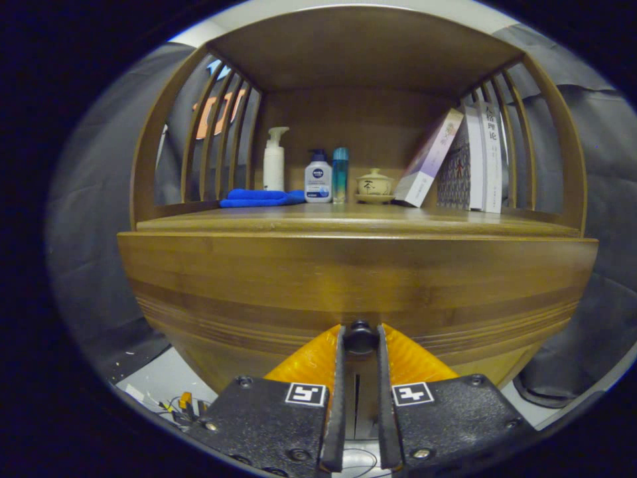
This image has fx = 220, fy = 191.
**Question:** Give me the range from the camera to the tall white pump bottle seen at (273,161). Measure in centimetres.
**Answer:** Seen from the camera, the tall white pump bottle seen at (273,161) lies at a depth of 43.6cm.

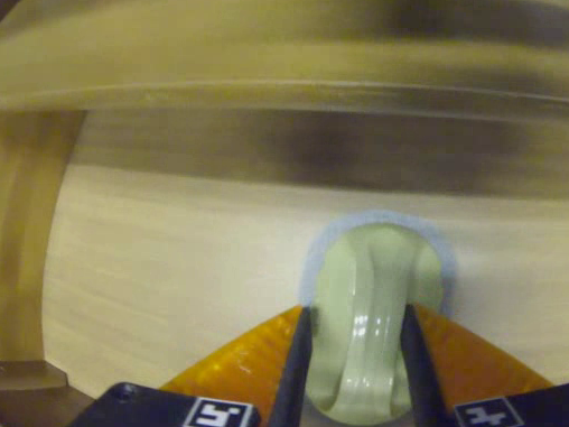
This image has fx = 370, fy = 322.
**Question:** Give me the range from the camera to the spot at pixel (103,184). Measure in centimetres.
**Answer:** Seen from the camera, the spot at pixel (103,184) lies at a depth of 23.9cm.

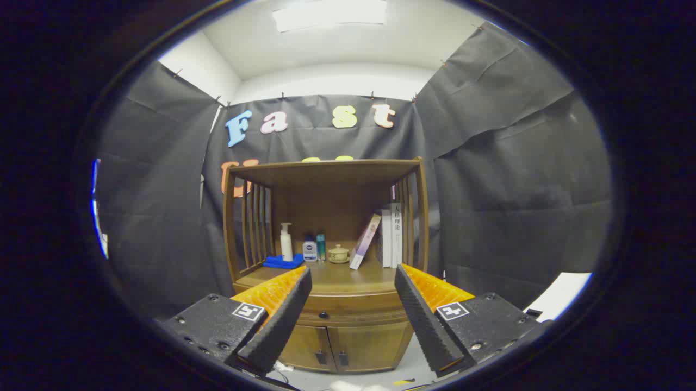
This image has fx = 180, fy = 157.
**Question:** Give me the range from the camera to the countertop seen at (337,275). Measure in centimetres.
**Answer:** Seen from the camera, the countertop seen at (337,275) lies at a depth of 57.0cm.

